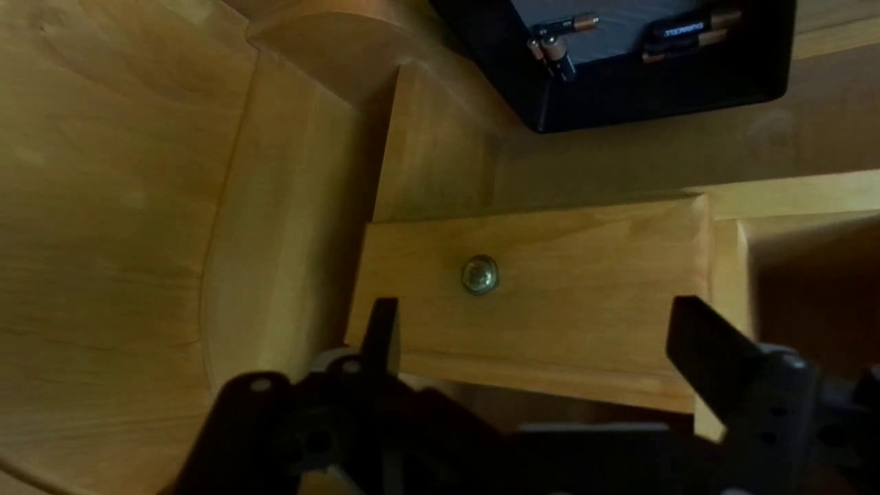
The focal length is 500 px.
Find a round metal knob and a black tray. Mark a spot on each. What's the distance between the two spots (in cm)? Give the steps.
Round metal knob: at (480, 275), depth ≈ 25.7 cm
Black tray: at (660, 103), depth ≈ 35.0 cm
Offset in the image plane ≈ 17.4 cm
Depth offset = 35.0 - 25.7 = 9.3 cm
Straight-line distance = √(offset in the image plane² + depth offset²) = √(17.4² + 9.3²) = 19.7 cm
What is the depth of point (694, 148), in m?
0.383
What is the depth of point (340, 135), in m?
0.459
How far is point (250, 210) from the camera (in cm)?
38.5
